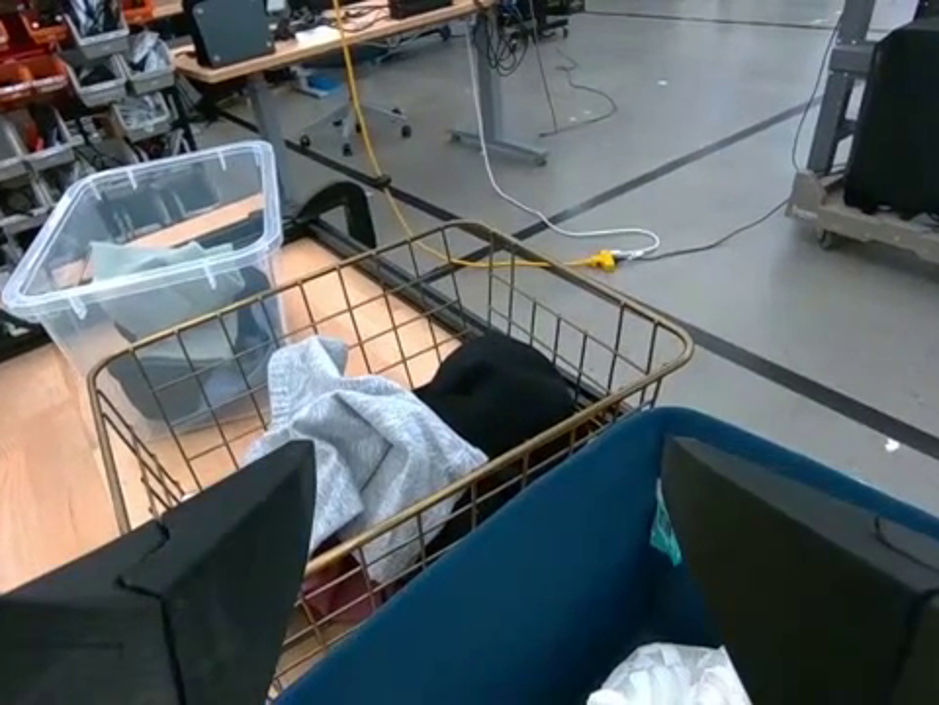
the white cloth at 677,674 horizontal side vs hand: Right.
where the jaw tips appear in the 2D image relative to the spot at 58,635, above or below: Above.
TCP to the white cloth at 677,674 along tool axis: 4in.
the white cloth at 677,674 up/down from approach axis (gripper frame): 6in down.
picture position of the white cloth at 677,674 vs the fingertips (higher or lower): Lower.
